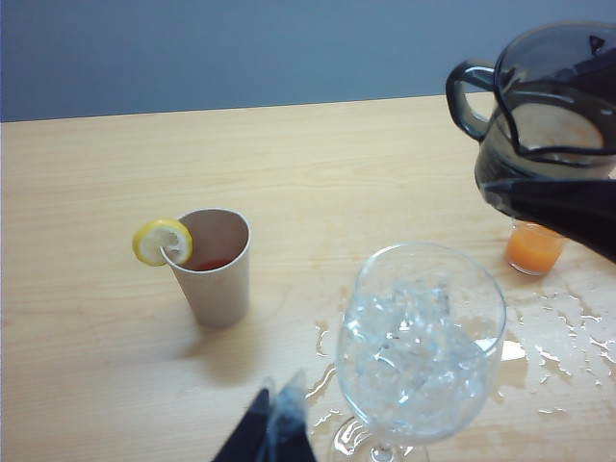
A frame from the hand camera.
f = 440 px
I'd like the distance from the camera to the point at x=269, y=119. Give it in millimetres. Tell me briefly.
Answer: It's 677mm away.
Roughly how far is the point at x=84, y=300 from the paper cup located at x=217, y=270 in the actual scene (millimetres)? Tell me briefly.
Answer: Just about 178mm.
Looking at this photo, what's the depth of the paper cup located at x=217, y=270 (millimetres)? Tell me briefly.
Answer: That's 336mm.
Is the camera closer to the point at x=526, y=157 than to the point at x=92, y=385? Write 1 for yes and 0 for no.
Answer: 1
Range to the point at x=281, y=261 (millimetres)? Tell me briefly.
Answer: 468mm or so.
